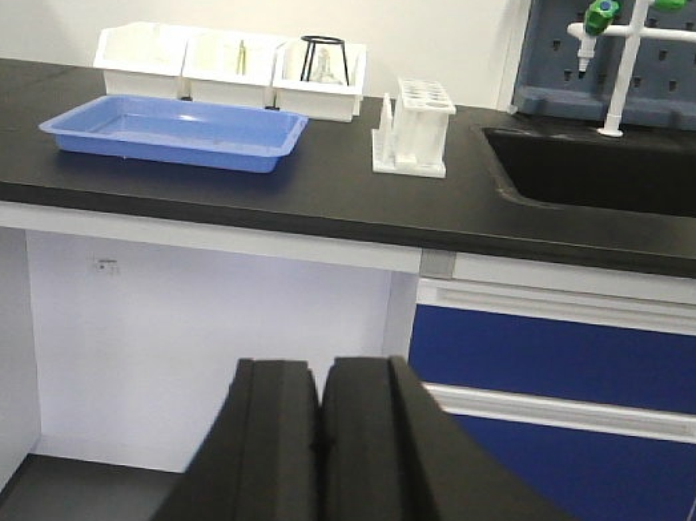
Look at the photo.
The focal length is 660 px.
How much farther pixel 366,399 is than pixel 426,513 from the camera: 26 mm.
Compared with pixel 233,414, pixel 226,126 is farther from the lens by 932 mm.
Looking through the camera, pixel 402,485 is about 88 mm away.
Seen from the camera, pixel 282,117 lies at a depth of 1030 mm.
The range from the camera to pixel 123,99 is 1035 mm.
